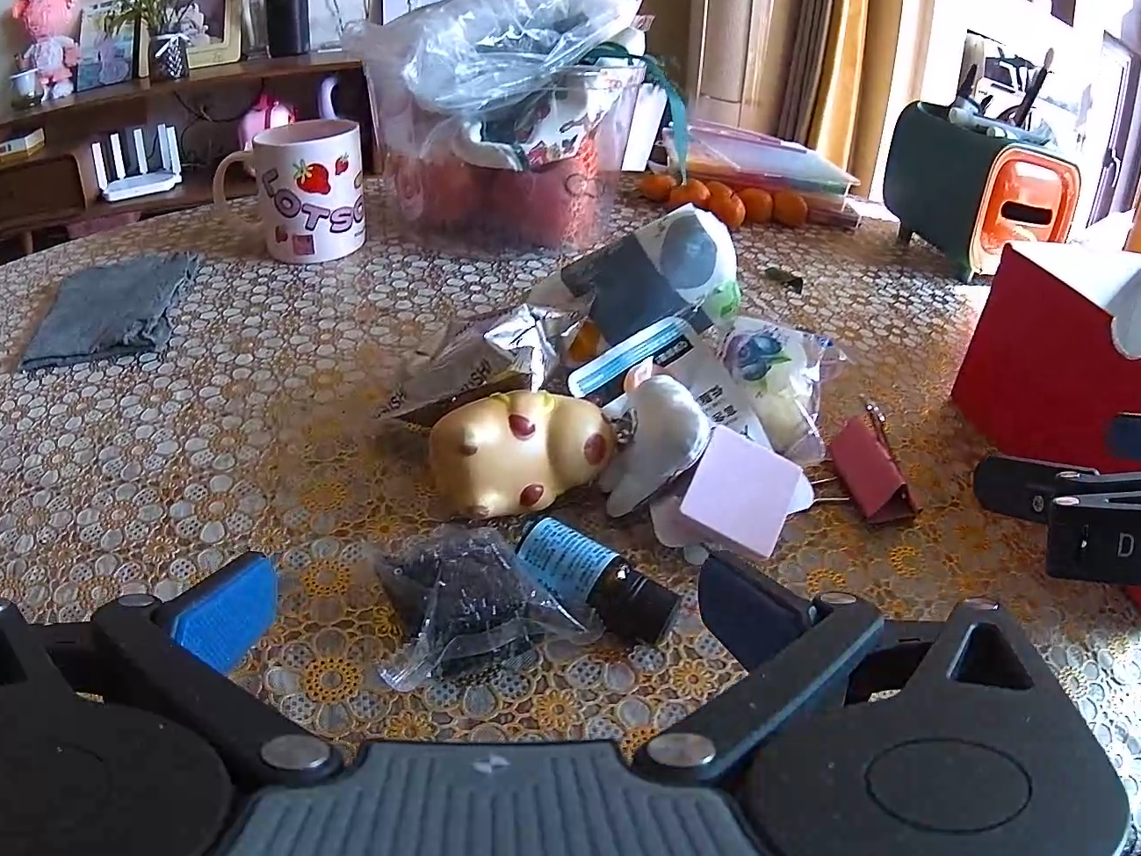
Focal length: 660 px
- Suppose you trimmed away the right half of the picture. Would most of the strawberry mug at (x=308, y=165) remain? Answer in JSON.
- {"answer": "yes"}
- Suppose something hits the small bottle at (x=572, y=566) on the side opposite the strawberry mug at (x=308, y=165). Does the small bottle at (x=572, y=566) move left or right in the image? Answer in JSON.
- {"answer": "left"}
- If you swept your eyes down from the top edge of the picture, which of the strawberry mug at (x=308, y=165) or the small bottle at (x=572, y=566) would you come to first? Answer in JSON.
- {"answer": "the strawberry mug"}
- If this picture were rotated 90 degrees clockwise, which of the strawberry mug at (x=308, y=165) or the small bottle at (x=572, y=566) would be further left? Answer in JSON.
- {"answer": "the small bottle"}
